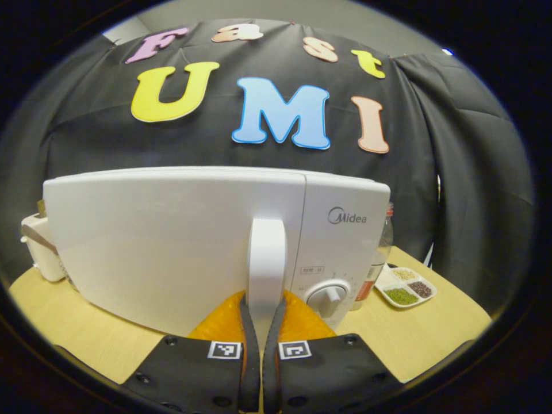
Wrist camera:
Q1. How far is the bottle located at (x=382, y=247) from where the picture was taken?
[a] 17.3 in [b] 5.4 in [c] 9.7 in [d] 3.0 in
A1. c

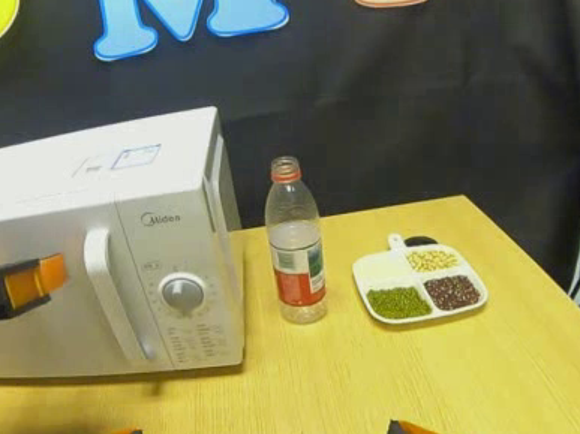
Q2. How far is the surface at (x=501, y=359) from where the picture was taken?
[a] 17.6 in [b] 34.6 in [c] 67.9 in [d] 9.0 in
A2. a

